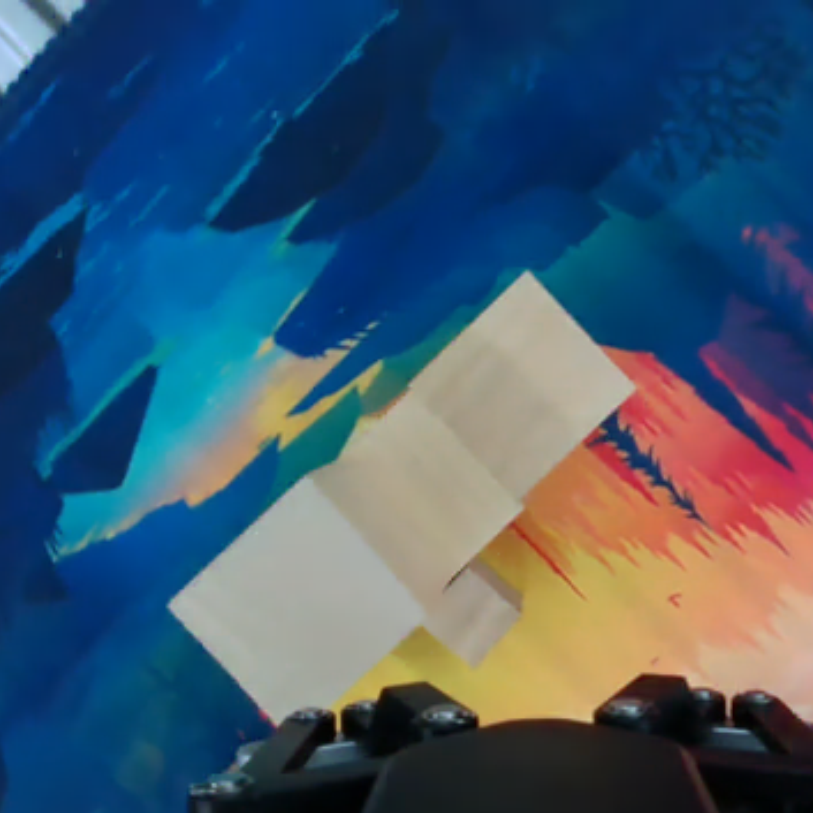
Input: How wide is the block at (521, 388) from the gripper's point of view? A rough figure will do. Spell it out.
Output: six centimetres
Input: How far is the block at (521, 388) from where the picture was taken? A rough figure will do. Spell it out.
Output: forty-one centimetres
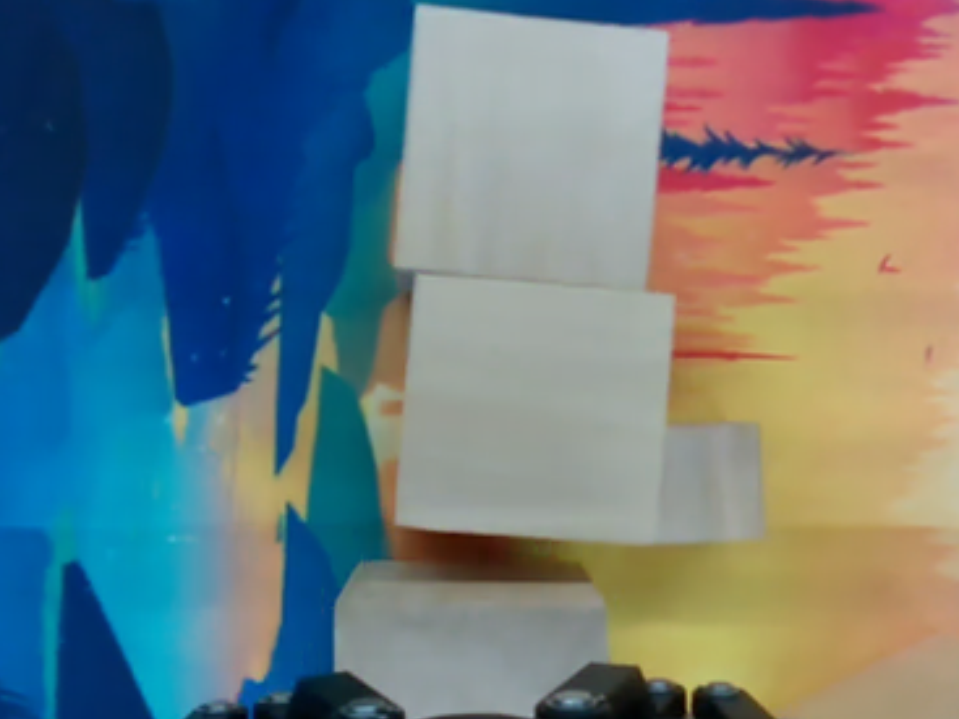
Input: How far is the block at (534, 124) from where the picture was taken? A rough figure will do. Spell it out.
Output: twenty-seven centimetres
